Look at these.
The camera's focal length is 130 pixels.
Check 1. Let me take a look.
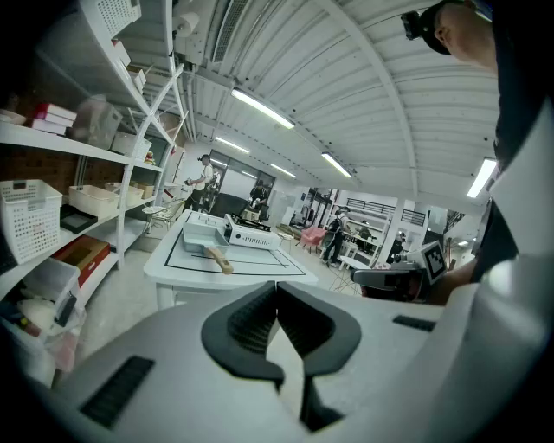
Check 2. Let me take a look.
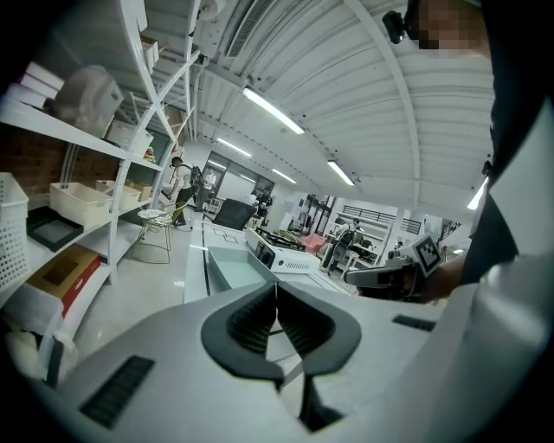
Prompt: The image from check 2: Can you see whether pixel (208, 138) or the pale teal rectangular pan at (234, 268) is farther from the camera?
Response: Pixel (208, 138).

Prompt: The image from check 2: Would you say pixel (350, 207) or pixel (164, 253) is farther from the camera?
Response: Pixel (350, 207).

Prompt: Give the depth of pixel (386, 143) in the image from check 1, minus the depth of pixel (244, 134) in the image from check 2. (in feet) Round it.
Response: -5 ft.

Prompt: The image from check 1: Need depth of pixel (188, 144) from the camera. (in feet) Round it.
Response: 13 ft.

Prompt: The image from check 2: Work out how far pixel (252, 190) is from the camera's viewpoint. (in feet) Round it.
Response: 15 ft.

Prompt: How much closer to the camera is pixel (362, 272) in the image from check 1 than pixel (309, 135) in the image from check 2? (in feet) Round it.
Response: 7 ft.

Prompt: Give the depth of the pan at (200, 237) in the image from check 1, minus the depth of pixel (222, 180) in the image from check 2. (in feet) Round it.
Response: -12 ft.

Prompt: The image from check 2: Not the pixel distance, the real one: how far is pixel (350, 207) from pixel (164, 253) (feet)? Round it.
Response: 17 ft.

